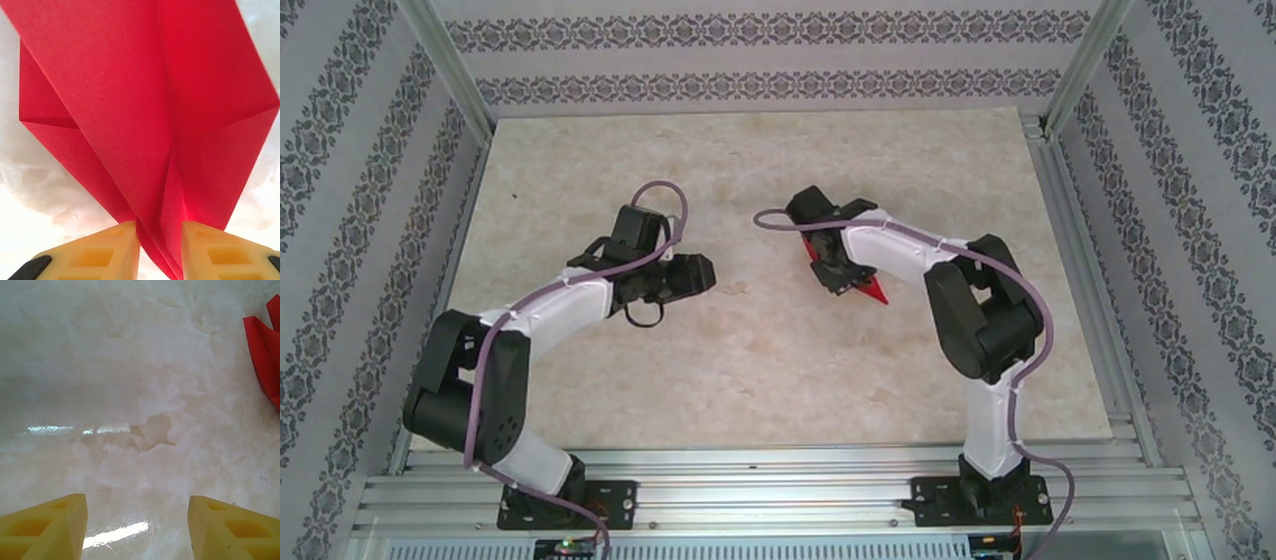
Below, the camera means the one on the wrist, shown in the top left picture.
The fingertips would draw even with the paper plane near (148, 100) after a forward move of 0.6 in.
